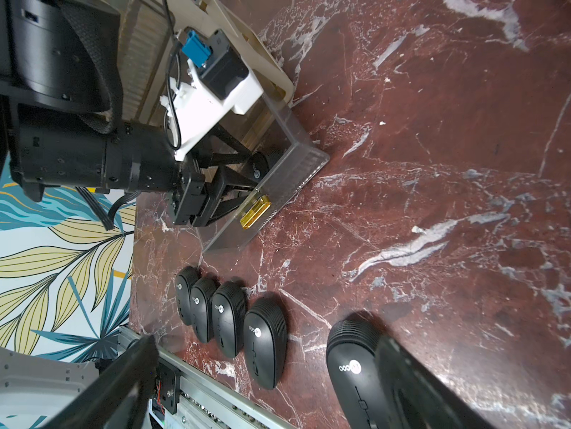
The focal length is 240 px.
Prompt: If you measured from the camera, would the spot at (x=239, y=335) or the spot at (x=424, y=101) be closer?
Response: For the spot at (x=239, y=335) versus the spot at (x=424, y=101), closer to the camera is the spot at (x=424, y=101).

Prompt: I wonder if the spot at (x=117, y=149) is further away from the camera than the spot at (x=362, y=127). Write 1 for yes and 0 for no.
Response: 0

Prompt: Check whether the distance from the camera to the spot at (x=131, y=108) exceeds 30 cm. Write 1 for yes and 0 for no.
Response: 0

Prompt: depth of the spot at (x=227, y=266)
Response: In camera coordinates, the spot at (x=227, y=266) has a depth of 38.6 cm.

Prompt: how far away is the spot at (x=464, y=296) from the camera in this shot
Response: The distance between the camera and the spot at (x=464, y=296) comes out to 19.6 cm.

